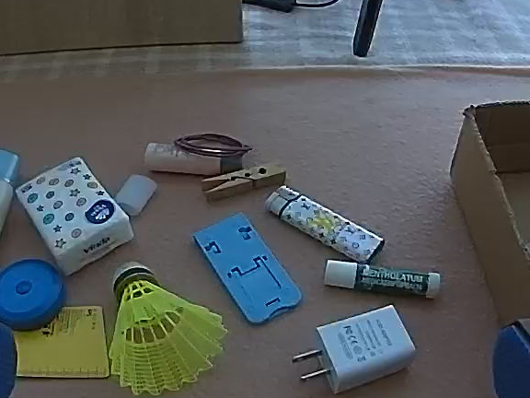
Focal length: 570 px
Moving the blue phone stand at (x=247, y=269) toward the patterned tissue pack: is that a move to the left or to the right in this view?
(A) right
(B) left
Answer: (B) left
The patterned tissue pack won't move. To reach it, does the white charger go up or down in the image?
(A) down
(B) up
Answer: (B) up
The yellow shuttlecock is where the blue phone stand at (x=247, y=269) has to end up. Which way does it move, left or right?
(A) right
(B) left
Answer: (B) left
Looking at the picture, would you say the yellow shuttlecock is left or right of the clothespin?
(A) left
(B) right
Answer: (A) left
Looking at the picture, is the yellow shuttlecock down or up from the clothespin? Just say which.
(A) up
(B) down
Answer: (B) down
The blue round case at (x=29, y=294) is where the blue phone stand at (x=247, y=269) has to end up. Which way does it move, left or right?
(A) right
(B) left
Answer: (B) left
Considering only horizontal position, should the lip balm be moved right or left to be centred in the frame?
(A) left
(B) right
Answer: (A) left
